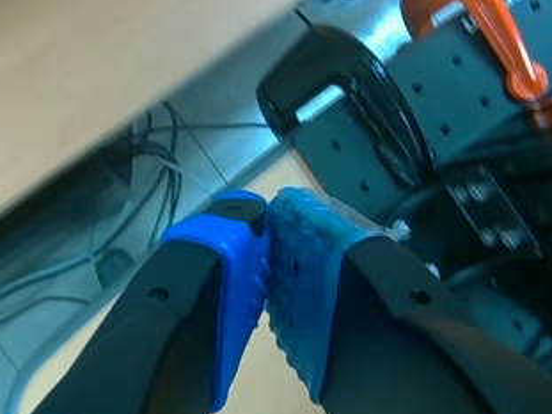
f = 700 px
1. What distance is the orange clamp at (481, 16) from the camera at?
42.4 cm
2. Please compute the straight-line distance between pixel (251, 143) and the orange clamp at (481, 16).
76.1 cm
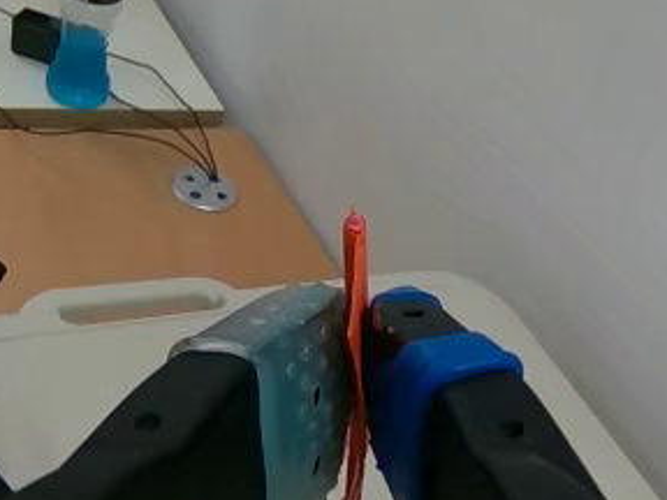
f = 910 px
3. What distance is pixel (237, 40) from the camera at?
117.9 cm
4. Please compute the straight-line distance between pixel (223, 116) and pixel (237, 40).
9.7 cm
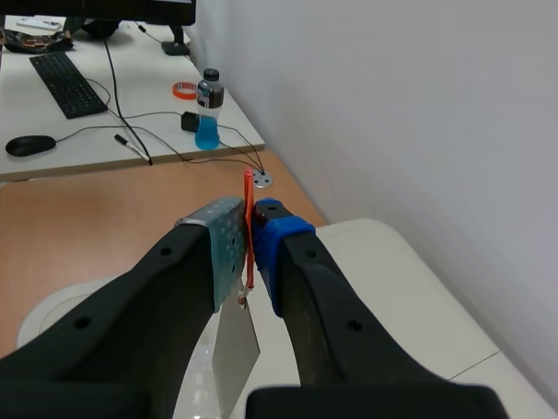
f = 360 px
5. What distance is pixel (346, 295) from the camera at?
7.4 cm
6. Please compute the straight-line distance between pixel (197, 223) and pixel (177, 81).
130.8 cm
